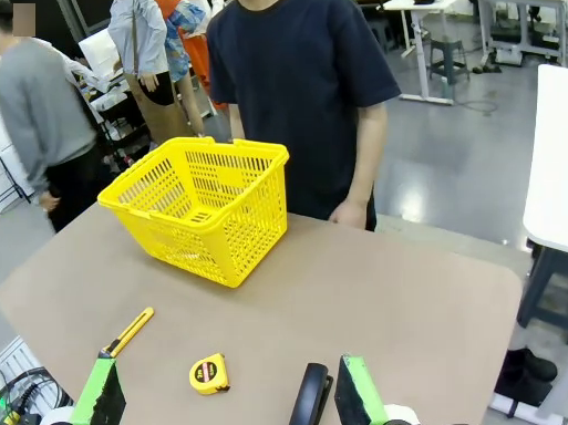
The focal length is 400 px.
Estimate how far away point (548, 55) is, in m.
3.03
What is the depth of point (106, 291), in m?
0.88
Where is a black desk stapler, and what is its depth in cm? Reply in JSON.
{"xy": [317, 382], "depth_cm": 51.0}
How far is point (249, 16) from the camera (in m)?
0.73
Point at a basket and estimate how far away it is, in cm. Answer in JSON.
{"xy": [200, 200], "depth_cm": 99.5}
